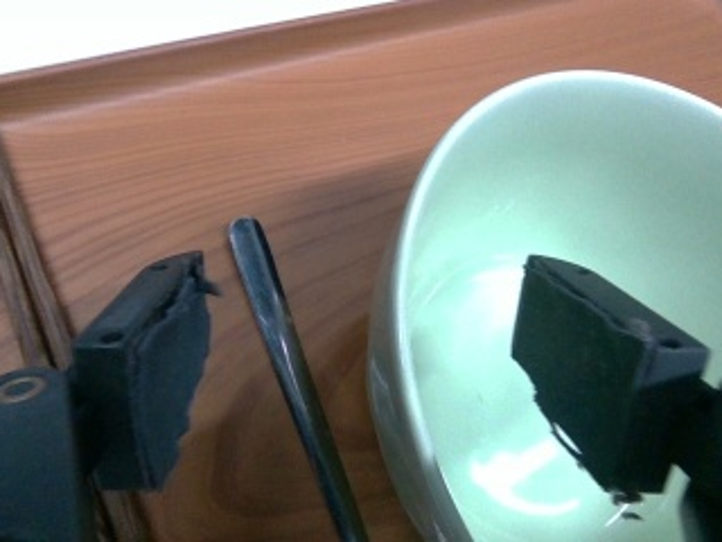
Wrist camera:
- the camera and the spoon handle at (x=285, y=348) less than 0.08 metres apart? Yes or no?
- no
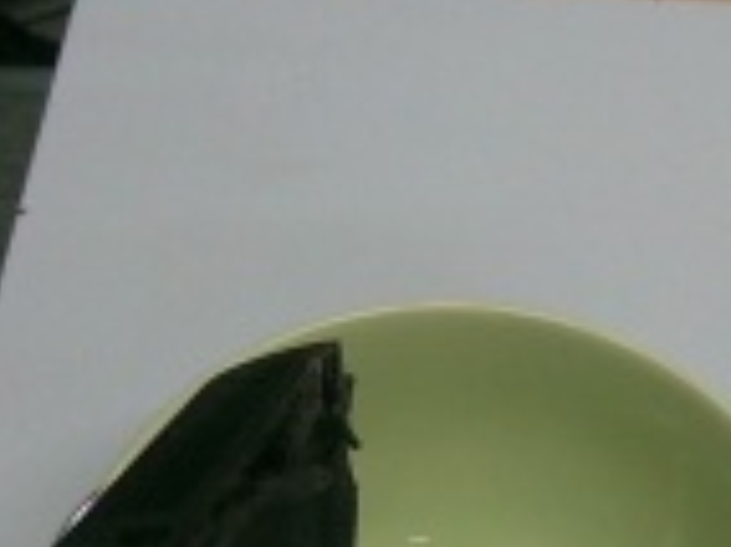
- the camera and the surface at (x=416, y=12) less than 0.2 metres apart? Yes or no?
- no
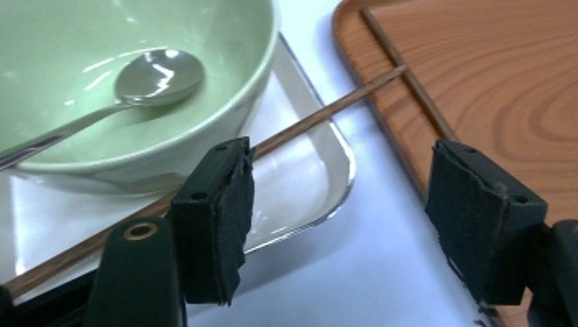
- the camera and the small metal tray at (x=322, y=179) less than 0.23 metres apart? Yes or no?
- yes
